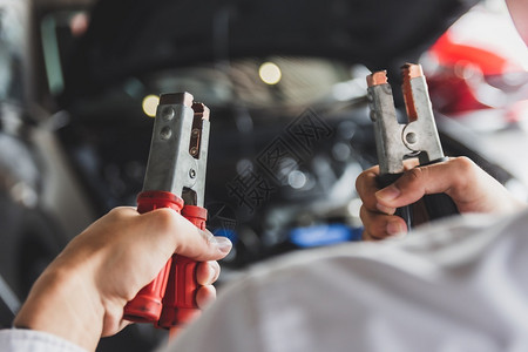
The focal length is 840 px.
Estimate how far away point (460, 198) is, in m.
0.69
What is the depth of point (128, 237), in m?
0.61
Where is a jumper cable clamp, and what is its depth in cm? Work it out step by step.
Location: (178, 196)
Opposite edges: (164, 327), (183, 93)
Apparent size = √((183 − 164)² + (327 − 93)²) = 235 px
Physical size ≈ 17.7 cm
Depth = focal length × physical size / apparent size = 840 × 17.7 / 235 = 63.3 cm
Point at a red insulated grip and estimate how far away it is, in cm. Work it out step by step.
Location: (158, 284)
Opposite edges: (144, 322), (161, 191)
Apparent size = √((161 − 144)² + (322 − 191)²) = 132 px
Physical size ≈ 9.6 cm
Depth = focal length × physical size / apparent size = 840 × 9.6 / 132 = 61.1 cm
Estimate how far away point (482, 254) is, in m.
0.43
